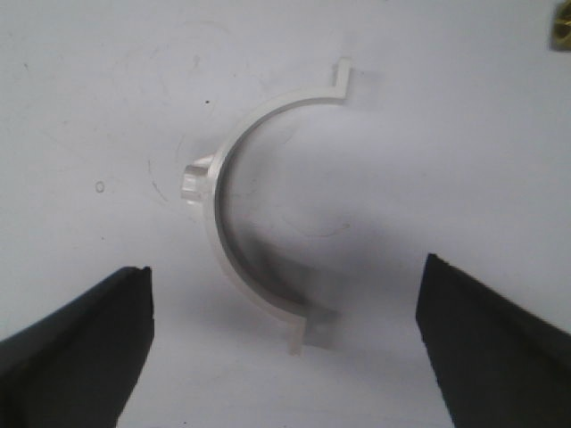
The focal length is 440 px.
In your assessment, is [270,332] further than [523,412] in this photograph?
Yes

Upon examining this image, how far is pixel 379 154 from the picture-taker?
23.4cm

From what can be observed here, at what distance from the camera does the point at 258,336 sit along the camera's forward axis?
0.771ft

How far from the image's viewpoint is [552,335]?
0.246 feet

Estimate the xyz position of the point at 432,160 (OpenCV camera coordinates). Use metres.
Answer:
(0.078, -0.018, 0.234)

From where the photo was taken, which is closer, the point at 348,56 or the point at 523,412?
the point at 523,412

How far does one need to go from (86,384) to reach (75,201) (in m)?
0.170

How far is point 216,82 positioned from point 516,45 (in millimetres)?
160

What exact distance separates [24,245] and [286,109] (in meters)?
0.155

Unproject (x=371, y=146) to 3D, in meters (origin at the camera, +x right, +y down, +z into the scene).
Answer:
(0.046, -0.025, 0.233)

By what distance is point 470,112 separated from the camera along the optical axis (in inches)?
9.22

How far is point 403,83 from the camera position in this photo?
233mm

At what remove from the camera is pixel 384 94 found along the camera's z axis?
0.233m

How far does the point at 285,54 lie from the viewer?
231 mm

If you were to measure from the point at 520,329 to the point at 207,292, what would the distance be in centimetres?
18.0

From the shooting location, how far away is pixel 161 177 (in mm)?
231

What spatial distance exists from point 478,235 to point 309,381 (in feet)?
0.393

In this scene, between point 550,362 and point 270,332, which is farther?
point 270,332

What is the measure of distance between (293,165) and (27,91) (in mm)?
143

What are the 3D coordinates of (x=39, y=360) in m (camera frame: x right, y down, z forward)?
(-0.038, 0.026, 0.068)

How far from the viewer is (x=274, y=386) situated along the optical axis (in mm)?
236
